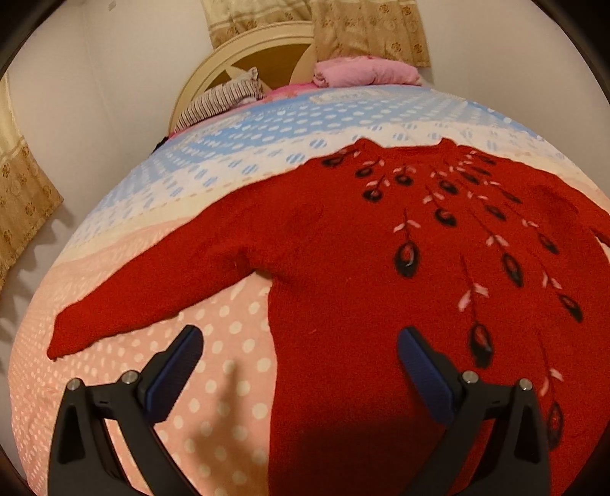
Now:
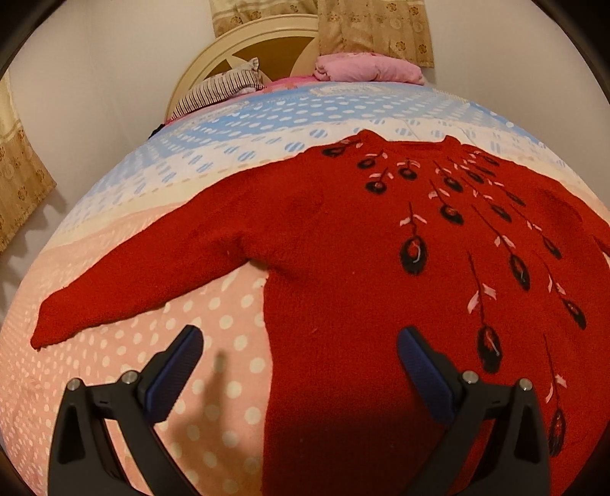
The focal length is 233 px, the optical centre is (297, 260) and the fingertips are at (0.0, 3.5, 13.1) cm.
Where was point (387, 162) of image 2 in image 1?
[384, 169]
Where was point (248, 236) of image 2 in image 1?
[253, 247]
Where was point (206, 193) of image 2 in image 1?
[212, 207]
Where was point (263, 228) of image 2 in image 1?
[266, 239]
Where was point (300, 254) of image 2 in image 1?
[301, 262]
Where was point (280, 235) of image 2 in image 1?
[282, 245]
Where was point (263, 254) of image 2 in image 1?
[267, 264]
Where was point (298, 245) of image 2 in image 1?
[299, 254]
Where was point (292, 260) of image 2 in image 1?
[294, 268]
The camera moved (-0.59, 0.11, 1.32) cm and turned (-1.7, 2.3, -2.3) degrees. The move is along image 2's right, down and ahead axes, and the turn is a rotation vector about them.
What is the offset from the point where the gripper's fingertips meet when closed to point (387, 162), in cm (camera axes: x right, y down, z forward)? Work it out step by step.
In image 1: (384, 169)
Lens distortion: too large to triangulate
Depth ≈ 24.3 cm
Right of the camera ≈ 10.6 cm
Down from the camera ≈ -11.5 cm
From the fingertips = (right, down, depth) − fingertips = (10.6, -11.5, 24.3) − (0.0, 3.5, 13.1) = (10.6, -15.0, 11.2) cm
Would the fingertips close on that exact spot? no
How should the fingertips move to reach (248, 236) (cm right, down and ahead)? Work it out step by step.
In image 1: (253, 247)
Lens distortion: small
With the camera's turn undone = (253, 247) rotated by (1.7, -2.3, 2.3) degrees = (244, 238)
Shift in x = 244 − 248 = -4 px, too small to triangulate
Depth ≈ 17.2 cm
Right of the camera = (x − centre x) × depth / focal length = (248 − 297) × 17.2 / 233 = -3.6 cm
Down from the camera = (y − centre y) × depth / focal length = (236 − 260) × 17.2 / 233 = -1.8 cm
From the fingertips = (right, down, depth) − fingertips = (-3.6, -1.8, 17.2) − (0.0, 3.5, 13.1) = (-3.6, -5.3, 4.1) cm
Would the fingertips close on that exact spot? no
